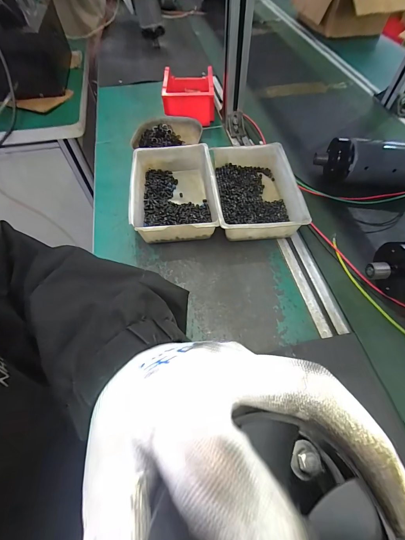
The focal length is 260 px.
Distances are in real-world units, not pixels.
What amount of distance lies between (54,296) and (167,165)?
372 millimetres

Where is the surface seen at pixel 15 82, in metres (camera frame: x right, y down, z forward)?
(-0.441, -0.449, 0.608)

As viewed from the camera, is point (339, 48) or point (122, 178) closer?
point (122, 178)

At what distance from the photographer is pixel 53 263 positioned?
25.8 cm

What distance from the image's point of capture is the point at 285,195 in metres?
0.441

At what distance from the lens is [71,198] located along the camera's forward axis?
0.729 m

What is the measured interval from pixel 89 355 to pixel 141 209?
31.7cm

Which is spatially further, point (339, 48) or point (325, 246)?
point (339, 48)

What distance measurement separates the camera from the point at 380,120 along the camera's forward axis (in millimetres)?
586

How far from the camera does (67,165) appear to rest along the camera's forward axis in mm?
692

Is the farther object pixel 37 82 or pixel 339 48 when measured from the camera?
pixel 339 48

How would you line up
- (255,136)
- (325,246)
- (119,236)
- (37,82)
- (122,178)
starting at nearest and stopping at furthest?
(325,246) → (119,236) → (122,178) → (255,136) → (37,82)

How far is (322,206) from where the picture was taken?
45.7cm

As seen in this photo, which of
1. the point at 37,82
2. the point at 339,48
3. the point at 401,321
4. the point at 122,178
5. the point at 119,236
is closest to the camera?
the point at 401,321

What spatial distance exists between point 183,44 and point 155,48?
0.374 feet

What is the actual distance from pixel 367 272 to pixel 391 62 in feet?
3.241

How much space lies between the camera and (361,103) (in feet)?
2.023

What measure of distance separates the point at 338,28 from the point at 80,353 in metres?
1.205

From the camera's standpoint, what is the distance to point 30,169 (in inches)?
25.92

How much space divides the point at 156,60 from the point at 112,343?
1077mm

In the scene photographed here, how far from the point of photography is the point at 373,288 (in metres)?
0.371

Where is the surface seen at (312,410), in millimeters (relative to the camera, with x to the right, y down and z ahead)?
(39, 49, 91)

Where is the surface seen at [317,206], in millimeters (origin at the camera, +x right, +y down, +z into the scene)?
(216, -122, 458)
